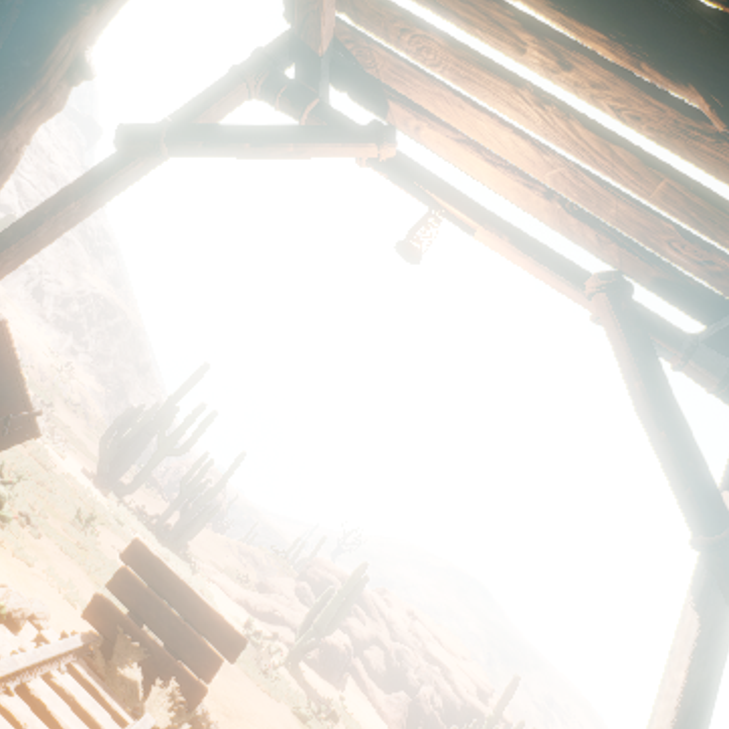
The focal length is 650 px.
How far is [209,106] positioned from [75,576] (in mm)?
7381

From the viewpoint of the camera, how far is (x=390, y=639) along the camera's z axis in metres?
33.2

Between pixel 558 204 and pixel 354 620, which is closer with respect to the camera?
pixel 558 204

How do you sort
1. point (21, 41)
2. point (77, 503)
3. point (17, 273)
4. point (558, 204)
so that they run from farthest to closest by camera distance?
point (17, 273)
point (77, 503)
point (558, 204)
point (21, 41)

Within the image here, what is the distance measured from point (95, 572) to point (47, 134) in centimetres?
6214

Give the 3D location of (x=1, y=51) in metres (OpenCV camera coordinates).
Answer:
(-1.94, -1.67, 3.12)

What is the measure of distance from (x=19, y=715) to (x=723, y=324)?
15.8 ft

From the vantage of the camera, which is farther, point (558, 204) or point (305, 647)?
point (305, 647)

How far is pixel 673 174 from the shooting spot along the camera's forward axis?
154 inches

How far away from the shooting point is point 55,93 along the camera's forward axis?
128 inches

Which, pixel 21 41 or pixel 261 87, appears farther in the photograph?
pixel 261 87

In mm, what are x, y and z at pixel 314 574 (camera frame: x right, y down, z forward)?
(-2543, 9723, 33409)

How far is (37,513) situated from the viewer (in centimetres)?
1121

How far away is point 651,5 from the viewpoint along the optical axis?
2581 mm

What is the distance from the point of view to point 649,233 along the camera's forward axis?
443 cm

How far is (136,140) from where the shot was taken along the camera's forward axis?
4.65m

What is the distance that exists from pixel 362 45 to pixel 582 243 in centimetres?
226

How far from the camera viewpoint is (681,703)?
406 cm

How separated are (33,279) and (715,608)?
52798 millimetres

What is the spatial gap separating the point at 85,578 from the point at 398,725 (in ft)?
73.6

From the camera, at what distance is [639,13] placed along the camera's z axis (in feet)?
8.53

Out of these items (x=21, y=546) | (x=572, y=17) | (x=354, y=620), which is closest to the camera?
(x=572, y=17)

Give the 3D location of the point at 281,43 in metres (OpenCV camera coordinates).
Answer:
(-0.73, -2.86, 5.29)
